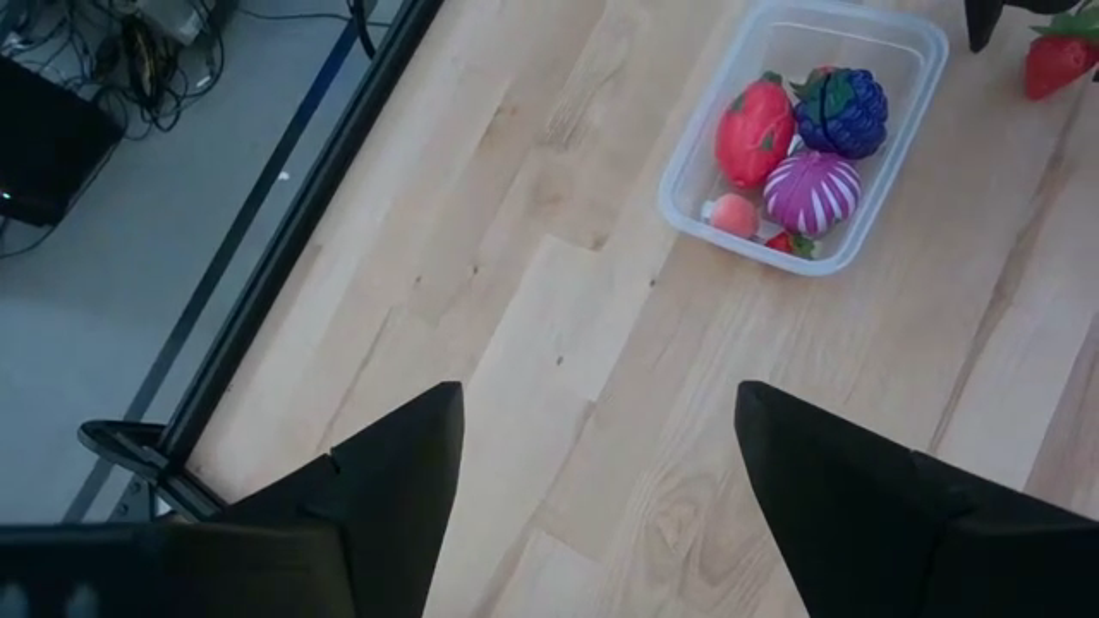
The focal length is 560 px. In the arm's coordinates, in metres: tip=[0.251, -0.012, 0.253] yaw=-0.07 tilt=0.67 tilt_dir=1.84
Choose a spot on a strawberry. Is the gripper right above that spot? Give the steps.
Strawberry: at (1062, 57)
Going straight down, the gripper lands at: (679, 451)
Error right in the picture ≈ 0.236 m
Error up in the picture ≈ 0.219 m
Picture right, in the arm's axes = (cos(yaw), sin(yaw)) = (cos(-0.07), sin(-0.07)) = (0.998, -0.070)
Picture up, in the arm's axes = (-sin(yaw), cos(yaw)) = (0.070, 0.998)
Move = error right × picture right + error up × picture up = 0.236 × (0.998, -0.070) + 0.219 × (0.070, 0.998) = (0.251, 0.202) m
Goal = tip + move = (0.251, -0.012) + (0.251, 0.202) = (0.502, 0.190) m
Length of the move = √(0.251² + 0.202²) = 0.322 m
Lined up (within 0.02 m)? 0.322 ≥ 0.02, so no
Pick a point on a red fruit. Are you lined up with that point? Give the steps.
Red fruit: at (758, 127)
Going straight down, the gripper lands at: (679, 451)
Error right in the picture ≈ 0.064 m
Error up in the picture ≈ 0.193 m
Picture right, in the arm's axes = (cos(yaw), sin(yaw)) = (cos(-0.07), sin(-0.07)) = (0.998, -0.070)
Picture up, in the arm's axes = (-sin(yaw), cos(yaw)) = (0.070, 0.998)
Move = error right × picture right + error up × picture up = 0.064 × (0.998, -0.070) + 0.193 × (0.070, 0.998) = (0.077, 0.188) m
Goal = tip + move = (0.251, -0.012) + (0.077, 0.188) = (0.328, 0.176) m
Length of the move = √(0.077² + 0.188²) = 0.203 m
Lined up (within 0.02 m)? 0.203 ≥ 0.02, so no
